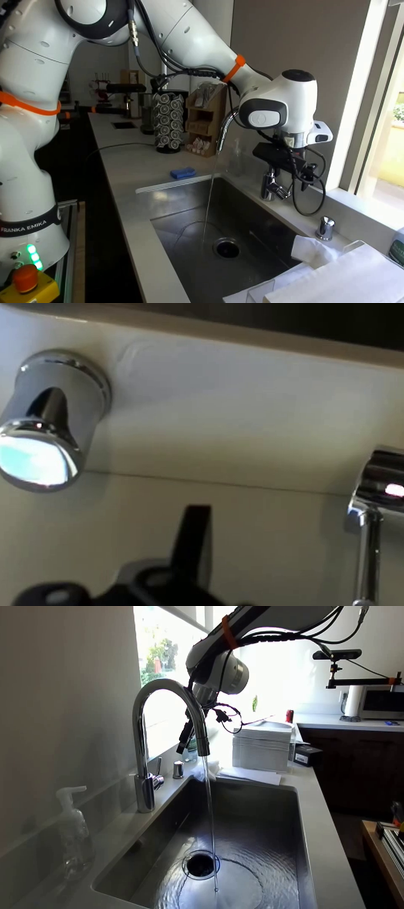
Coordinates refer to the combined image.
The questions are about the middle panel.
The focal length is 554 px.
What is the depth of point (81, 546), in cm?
28.9
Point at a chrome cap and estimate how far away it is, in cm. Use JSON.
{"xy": [47, 421], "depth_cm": 24.4}
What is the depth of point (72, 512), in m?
0.302
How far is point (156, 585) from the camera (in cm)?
11.3
